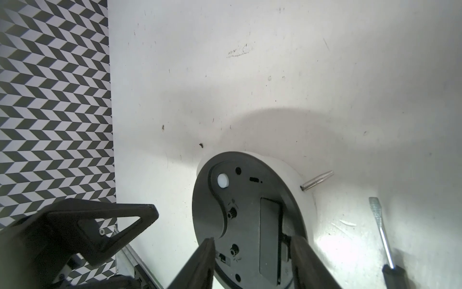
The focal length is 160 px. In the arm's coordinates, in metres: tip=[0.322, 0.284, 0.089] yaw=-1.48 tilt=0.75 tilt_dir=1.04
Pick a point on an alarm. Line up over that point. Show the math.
Alarm: at (249, 212)
Going straight down, the gripper lands at: (258, 223)
Error right in the image: about -0.007 m
Error up in the image: about 0.005 m
Image right, in the arm's axes = (cos(yaw), sin(yaw)) = (cos(-1.48), sin(-1.48)) = (0.091, -0.996)
Image up, in the arm's axes = (-sin(yaw), cos(yaw)) = (0.996, 0.091)
Move = error right * image right + error up * image up = -0.007 * (0.091, -0.996) + 0.005 * (0.996, 0.091) = (0.004, 0.007) m
Goal = tip + move = (0.322, 0.284) + (0.004, 0.007) = (0.326, 0.291) m
Distance to move = sqrt(0.004^2 + 0.007^2) = 0.008 m
Lined up before the move (within 0.02 m)? 0.008 < 0.02, so yes
